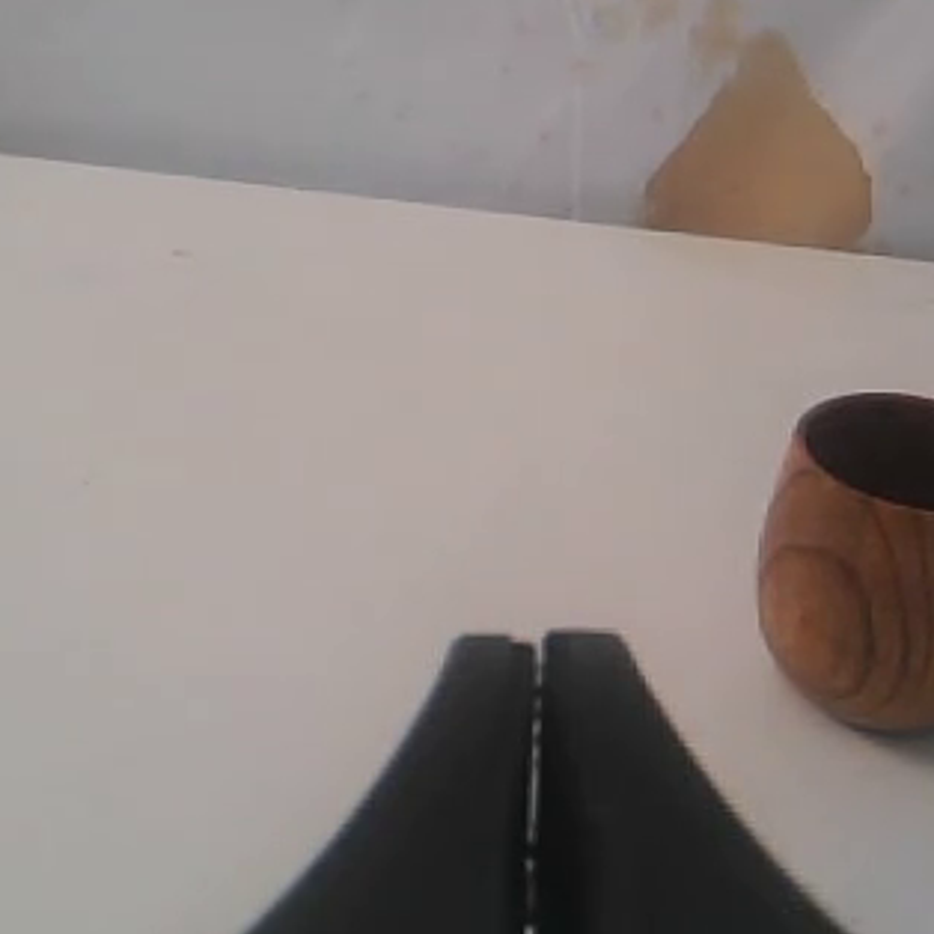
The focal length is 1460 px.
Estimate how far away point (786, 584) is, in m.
0.33
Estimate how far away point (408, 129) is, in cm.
63.1
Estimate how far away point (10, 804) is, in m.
0.31
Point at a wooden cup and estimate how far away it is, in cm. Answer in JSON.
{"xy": [899, 560], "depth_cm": 30.7}
